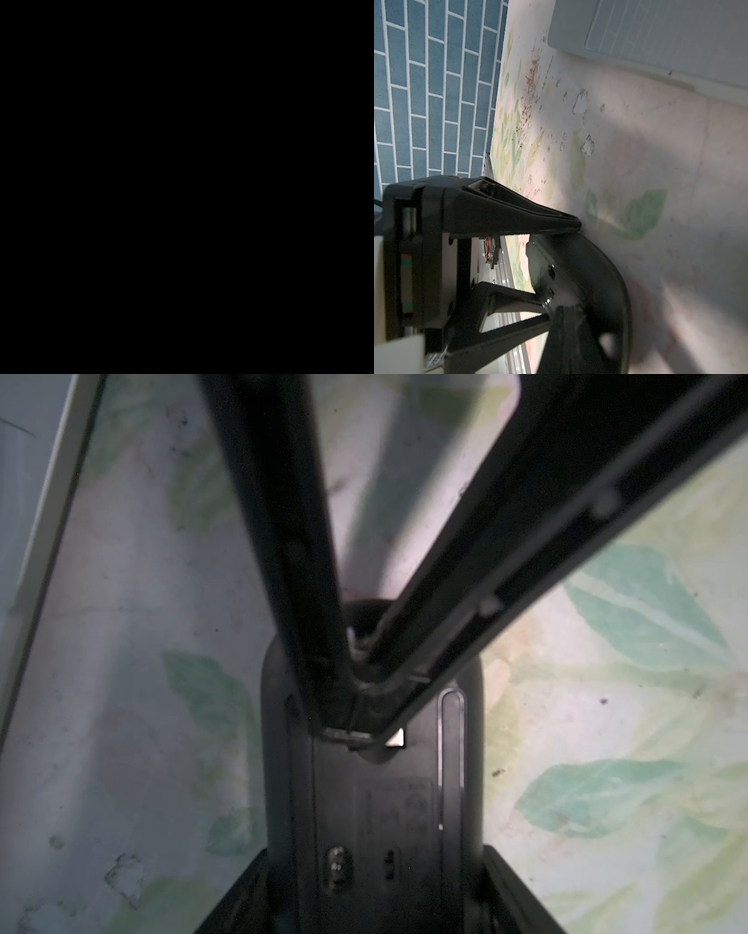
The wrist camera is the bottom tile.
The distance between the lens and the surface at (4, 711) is 92 mm.
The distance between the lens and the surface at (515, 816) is 92 mm.
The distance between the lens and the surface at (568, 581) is 90 mm.
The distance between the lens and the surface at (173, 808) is 95 mm.
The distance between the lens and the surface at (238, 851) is 94 mm.
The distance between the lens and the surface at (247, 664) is 92 mm.
